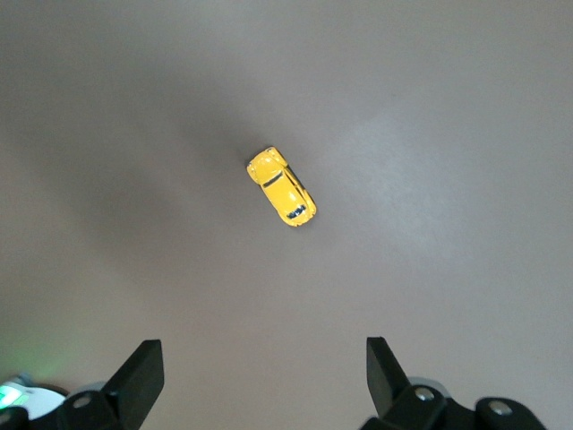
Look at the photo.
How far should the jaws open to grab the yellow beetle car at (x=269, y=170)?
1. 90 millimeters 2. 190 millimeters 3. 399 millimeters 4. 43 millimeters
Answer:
4
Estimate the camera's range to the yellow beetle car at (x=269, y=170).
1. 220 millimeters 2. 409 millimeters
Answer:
2
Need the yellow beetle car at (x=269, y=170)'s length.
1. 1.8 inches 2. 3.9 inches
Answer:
2
